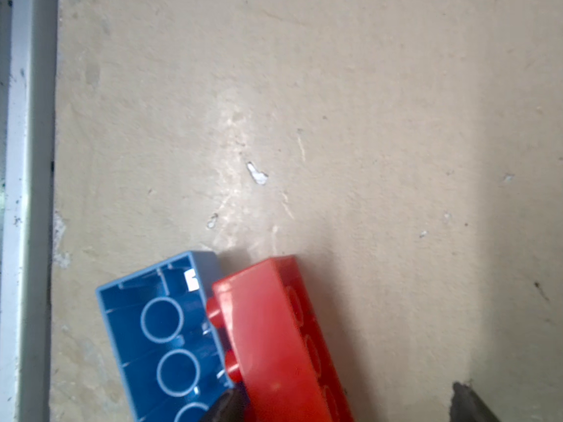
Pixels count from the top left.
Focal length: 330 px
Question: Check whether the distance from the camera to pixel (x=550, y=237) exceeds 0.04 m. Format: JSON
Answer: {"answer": true}

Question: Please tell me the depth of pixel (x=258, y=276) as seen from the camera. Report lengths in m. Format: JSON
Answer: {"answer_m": 0.102}

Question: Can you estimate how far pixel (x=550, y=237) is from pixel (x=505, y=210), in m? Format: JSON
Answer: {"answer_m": 0.018}

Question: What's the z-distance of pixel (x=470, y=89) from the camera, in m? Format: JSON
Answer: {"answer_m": 0.115}

